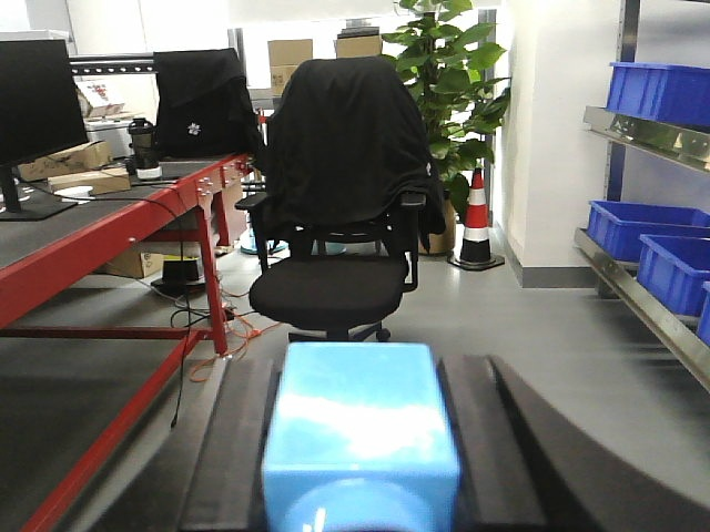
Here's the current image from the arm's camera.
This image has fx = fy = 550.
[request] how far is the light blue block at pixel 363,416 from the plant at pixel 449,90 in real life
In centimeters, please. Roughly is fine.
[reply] 272 cm
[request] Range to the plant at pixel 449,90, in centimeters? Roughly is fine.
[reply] 265 cm
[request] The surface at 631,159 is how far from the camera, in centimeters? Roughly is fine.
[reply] 236 cm
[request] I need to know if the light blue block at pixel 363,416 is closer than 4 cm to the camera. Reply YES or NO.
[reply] NO
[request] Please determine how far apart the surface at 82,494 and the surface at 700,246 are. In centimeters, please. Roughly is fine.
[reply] 202 cm
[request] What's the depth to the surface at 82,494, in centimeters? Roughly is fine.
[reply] 154 cm
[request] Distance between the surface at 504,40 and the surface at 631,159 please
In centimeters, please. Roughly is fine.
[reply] 104 cm
